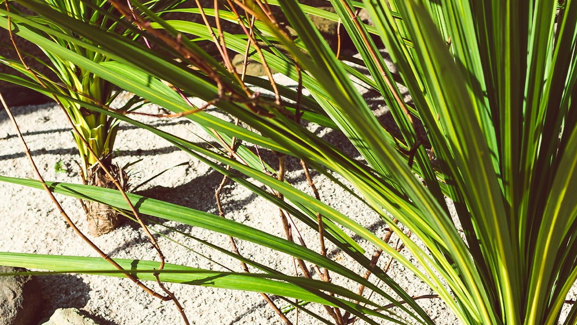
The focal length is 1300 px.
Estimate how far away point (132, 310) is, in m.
1.917
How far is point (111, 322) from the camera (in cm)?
190.2
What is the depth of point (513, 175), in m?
1.295
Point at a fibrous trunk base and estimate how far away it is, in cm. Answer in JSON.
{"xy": [100, 210], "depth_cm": 203.0}
